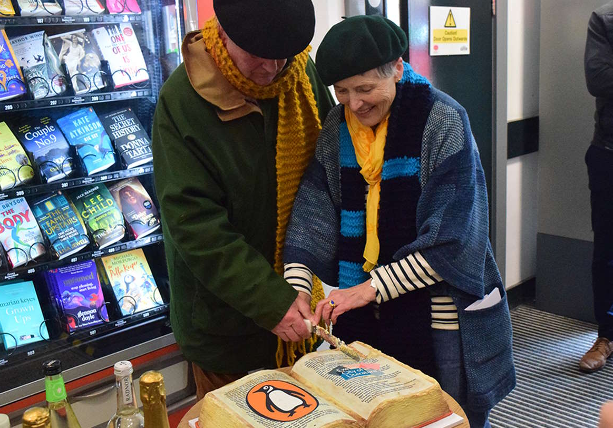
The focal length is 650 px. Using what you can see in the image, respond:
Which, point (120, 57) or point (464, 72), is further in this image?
point (464, 72)

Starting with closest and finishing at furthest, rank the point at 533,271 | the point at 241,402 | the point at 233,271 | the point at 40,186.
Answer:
the point at 241,402 → the point at 233,271 → the point at 40,186 → the point at 533,271

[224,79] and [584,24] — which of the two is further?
[584,24]

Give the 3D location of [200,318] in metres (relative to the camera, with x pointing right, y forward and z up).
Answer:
(-0.30, 1.85, -0.30)

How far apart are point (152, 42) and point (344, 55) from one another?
1.24m

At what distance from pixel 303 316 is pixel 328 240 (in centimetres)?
25

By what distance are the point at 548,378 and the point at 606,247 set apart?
2.44 feet

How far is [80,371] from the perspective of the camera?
7.59 ft

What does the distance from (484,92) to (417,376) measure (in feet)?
9.10

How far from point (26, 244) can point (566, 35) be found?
307 cm

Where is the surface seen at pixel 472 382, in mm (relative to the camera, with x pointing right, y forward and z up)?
(432, 1682, -439)

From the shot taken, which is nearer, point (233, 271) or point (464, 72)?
point (233, 271)

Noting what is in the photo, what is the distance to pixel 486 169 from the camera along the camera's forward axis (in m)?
3.93

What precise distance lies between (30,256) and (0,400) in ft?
1.69

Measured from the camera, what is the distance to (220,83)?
1721mm

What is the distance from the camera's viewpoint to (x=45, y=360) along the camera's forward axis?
2285 mm

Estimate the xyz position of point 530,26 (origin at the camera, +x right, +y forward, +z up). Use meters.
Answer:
(1.35, 3.89, 1.13)

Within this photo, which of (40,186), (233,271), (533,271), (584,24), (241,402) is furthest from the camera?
(533,271)

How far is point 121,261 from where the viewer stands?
2674 mm

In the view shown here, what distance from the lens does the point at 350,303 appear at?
5.37ft

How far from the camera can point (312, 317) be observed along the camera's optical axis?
1.67 metres

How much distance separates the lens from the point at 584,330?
387 centimetres

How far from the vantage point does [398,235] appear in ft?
5.52
